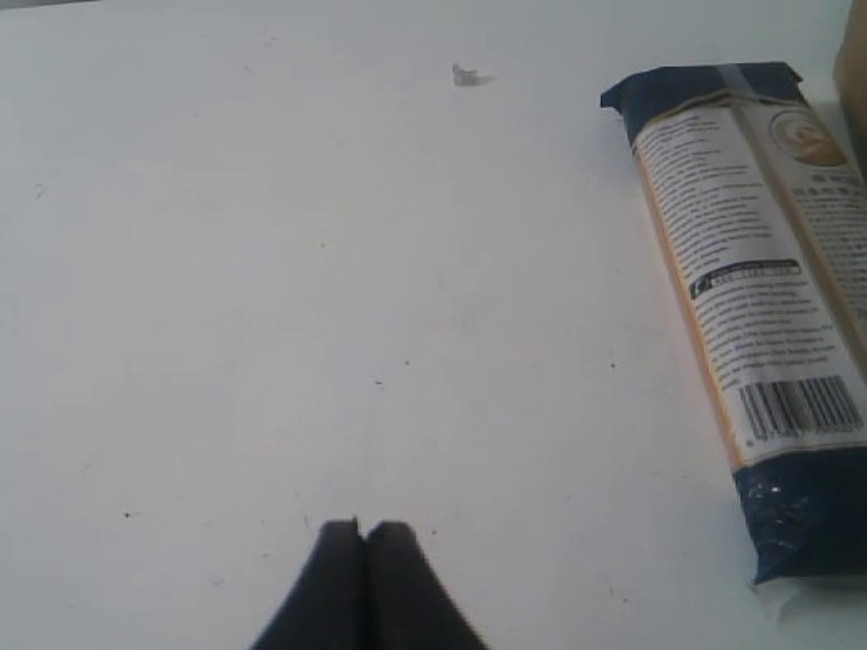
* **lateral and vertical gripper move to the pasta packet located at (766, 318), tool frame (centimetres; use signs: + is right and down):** [15.2, 2.1]
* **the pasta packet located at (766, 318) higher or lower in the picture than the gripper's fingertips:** higher
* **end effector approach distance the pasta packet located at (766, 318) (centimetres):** 19.3
